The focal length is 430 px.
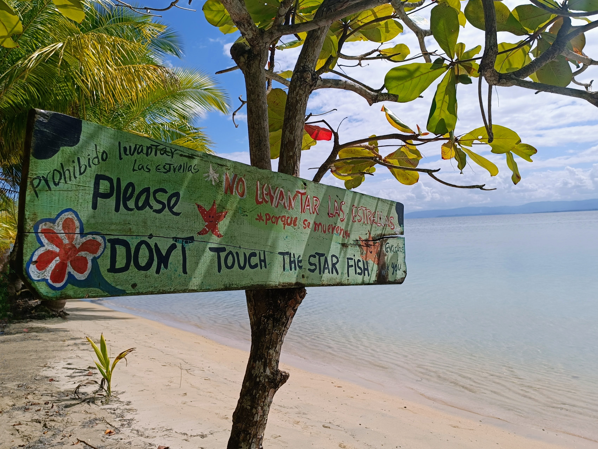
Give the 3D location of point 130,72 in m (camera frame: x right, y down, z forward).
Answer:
(-2.32, -2.09, 5.84)

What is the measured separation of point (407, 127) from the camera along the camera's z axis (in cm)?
135

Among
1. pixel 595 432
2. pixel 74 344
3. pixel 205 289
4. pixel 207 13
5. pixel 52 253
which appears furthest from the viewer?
pixel 74 344

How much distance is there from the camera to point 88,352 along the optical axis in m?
5.44

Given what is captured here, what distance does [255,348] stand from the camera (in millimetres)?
1116

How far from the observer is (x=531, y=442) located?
451cm

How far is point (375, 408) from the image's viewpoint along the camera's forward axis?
4.96m

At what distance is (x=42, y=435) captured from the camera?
9.16 ft

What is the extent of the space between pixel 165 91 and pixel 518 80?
7.27 meters

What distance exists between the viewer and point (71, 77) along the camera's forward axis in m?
5.76

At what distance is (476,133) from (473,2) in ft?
1.10

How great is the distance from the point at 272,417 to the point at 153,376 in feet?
5.35

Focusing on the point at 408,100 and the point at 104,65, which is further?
the point at 104,65

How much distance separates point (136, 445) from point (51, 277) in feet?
8.80

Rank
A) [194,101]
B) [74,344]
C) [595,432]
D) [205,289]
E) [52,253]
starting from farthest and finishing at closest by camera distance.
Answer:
[194,101] → [74,344] → [595,432] → [205,289] → [52,253]

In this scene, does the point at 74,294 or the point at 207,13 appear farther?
the point at 207,13

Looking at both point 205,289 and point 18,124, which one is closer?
point 205,289

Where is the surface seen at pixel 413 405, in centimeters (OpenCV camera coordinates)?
(141, 222, 541)

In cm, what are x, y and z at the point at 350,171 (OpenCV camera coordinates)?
(19, -19, 155)

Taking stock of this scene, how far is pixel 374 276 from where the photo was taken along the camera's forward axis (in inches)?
50.4

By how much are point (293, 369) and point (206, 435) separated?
12.8ft

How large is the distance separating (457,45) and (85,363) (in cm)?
509

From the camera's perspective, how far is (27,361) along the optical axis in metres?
4.70
